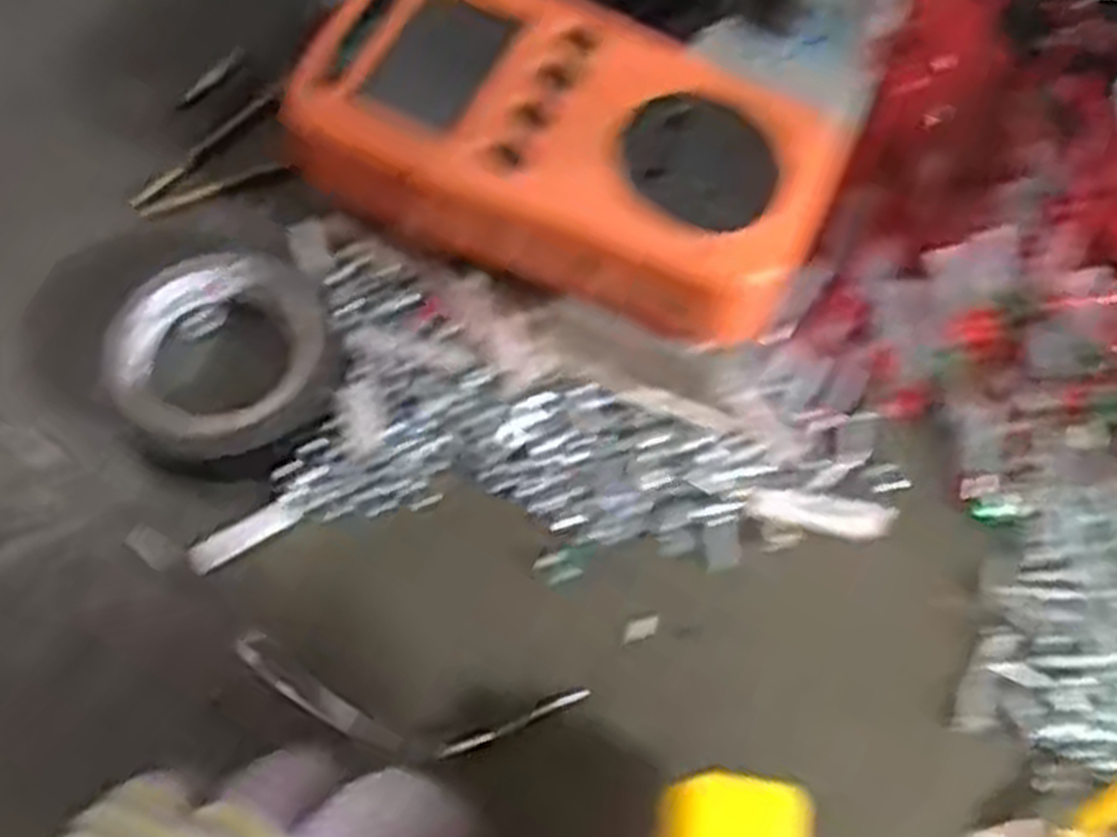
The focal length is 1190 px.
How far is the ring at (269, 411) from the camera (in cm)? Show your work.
Edge pixels: (100, 358), (339, 358)
Actual size: about 6.3 cm
Apparent size = 339 - 100 = 239 px
Distance from the camera = focal length * actual size / apparent size = 1190 * 6.3 / 239 = 31.4 cm
